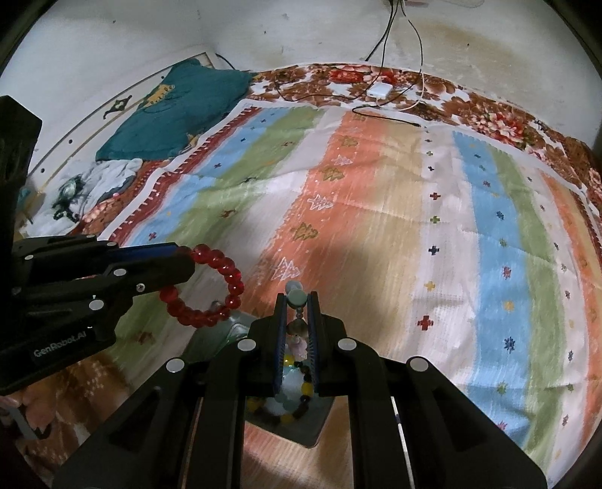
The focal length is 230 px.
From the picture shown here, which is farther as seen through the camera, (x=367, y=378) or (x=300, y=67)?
(x=300, y=67)

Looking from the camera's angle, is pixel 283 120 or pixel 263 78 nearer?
pixel 283 120

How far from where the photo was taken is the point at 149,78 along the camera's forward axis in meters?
0.626

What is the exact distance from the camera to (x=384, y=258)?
299 mm

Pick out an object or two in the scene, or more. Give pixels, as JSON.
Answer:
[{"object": "small grey tray", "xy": [301, 429]}]

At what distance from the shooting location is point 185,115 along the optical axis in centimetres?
56.9

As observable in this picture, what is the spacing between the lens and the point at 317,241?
32.9cm

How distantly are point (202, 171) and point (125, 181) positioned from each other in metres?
0.268

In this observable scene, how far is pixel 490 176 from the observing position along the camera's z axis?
381mm

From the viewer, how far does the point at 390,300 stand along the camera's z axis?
26.2 centimetres

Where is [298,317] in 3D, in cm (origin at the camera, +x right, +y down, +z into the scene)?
(-0.1, 3.8, 12.1)

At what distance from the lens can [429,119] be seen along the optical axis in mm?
543

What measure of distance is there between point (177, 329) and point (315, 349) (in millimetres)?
256

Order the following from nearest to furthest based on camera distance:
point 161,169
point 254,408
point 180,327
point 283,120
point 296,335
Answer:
point 296,335, point 254,408, point 180,327, point 161,169, point 283,120

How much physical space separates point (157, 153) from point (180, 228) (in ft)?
1.181

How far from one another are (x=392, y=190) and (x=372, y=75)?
689mm

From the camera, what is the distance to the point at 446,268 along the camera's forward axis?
273mm

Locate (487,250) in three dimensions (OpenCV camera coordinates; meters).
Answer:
(0.291, 0.006, 0.273)
